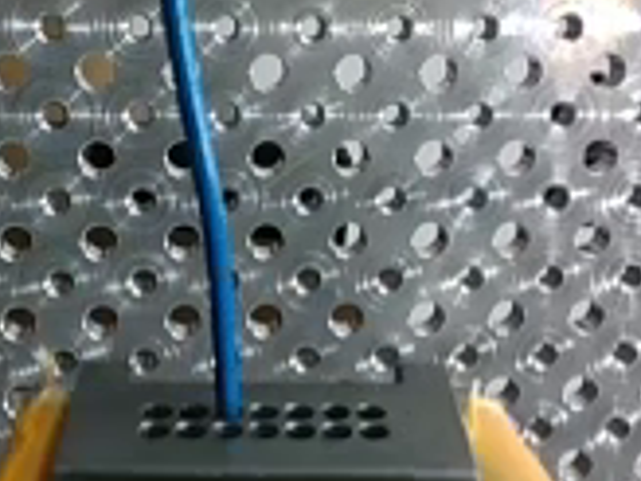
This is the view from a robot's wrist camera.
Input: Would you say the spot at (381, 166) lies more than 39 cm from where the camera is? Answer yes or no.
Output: No.
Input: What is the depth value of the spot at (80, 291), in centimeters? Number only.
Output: 28.0
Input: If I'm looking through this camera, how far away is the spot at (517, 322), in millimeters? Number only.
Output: 297
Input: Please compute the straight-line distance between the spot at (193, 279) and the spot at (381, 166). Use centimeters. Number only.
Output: 5.3
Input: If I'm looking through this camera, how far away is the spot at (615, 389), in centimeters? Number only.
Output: 30.3
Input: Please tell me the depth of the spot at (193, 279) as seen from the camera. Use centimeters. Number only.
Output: 28.3
